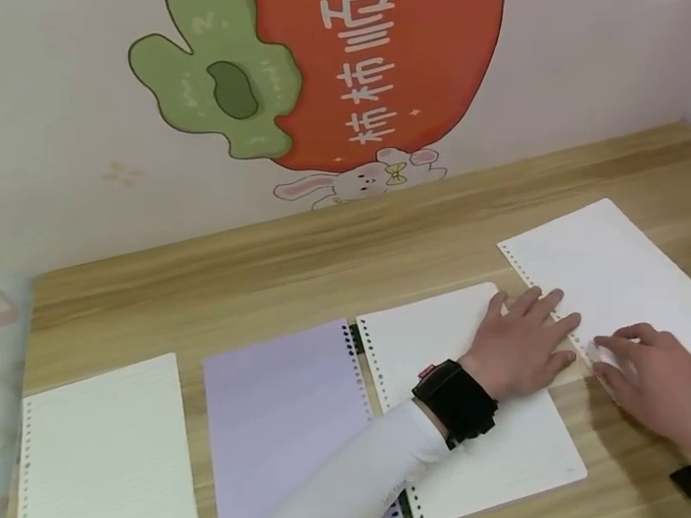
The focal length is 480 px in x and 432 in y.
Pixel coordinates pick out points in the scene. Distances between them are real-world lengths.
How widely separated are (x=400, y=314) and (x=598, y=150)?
0.400 metres

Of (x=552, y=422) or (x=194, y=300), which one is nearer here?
(x=552, y=422)

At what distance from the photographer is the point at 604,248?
593mm

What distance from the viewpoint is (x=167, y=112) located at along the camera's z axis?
459 millimetres

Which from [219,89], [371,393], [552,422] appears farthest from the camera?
[371,393]

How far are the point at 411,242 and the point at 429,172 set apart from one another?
124mm

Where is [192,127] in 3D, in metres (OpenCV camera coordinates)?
(-0.149, -0.144, 0.485)

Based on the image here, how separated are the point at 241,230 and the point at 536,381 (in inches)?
17.35

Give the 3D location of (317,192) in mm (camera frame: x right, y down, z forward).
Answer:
(-38, -105, 685)

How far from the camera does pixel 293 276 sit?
0.644 metres

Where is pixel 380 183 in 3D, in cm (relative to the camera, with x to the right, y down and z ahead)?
(5.1, -12.1, 67.7)

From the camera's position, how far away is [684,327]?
0.525 metres

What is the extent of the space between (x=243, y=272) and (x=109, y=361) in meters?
0.199

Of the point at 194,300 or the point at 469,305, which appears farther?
the point at 194,300

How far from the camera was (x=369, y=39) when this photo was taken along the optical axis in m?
0.440

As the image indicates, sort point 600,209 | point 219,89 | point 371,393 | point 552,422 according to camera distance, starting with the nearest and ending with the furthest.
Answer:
point 219,89
point 552,422
point 371,393
point 600,209

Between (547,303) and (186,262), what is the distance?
0.473 meters

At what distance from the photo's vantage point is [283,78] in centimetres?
45.9

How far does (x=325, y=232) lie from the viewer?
0.670 m

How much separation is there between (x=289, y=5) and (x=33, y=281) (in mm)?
554

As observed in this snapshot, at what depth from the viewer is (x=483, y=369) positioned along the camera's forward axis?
45.9 centimetres

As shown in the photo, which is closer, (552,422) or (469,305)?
(552,422)

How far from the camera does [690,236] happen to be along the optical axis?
1.960ft
